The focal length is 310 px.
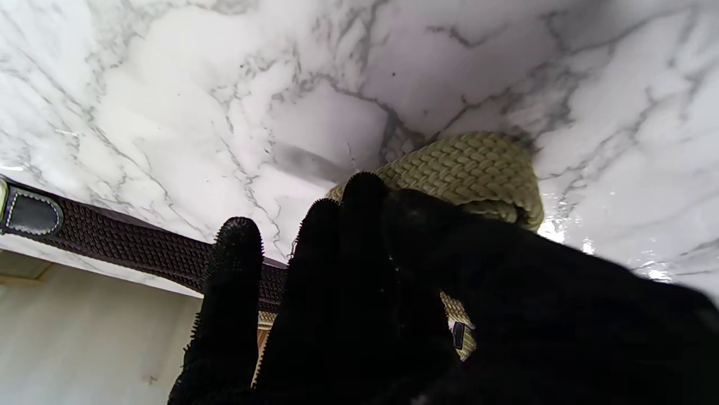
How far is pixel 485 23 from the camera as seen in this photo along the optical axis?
0.283ft

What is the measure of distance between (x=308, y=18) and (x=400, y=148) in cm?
6.3

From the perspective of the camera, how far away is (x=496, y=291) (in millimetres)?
60

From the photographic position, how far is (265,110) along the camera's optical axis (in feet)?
0.41

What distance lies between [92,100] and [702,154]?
0.822ft

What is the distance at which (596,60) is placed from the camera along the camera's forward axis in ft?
0.30

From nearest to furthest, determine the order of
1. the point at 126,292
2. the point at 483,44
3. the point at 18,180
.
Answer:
the point at 483,44, the point at 18,180, the point at 126,292

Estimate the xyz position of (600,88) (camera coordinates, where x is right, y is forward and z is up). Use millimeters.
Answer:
(80, 98, 38)

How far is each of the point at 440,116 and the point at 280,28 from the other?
6.3 centimetres

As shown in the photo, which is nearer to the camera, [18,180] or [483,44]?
[483,44]

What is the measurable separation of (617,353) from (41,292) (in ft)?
2.11

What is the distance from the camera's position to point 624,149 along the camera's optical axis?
11.8 centimetres

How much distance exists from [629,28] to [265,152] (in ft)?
0.45

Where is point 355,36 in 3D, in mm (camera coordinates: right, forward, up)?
(1, 94, 52)

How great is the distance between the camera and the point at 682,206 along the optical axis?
142 millimetres

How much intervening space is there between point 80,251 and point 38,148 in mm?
101

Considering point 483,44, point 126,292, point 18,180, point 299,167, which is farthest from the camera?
point 126,292

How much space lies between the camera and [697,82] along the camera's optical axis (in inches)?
3.60

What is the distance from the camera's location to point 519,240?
0.207ft

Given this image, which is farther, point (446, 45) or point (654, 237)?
point (654, 237)

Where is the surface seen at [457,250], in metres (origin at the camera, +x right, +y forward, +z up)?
(0.024, 0.068, -0.010)

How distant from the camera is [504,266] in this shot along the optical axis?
61 mm

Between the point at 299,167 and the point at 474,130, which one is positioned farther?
the point at 299,167
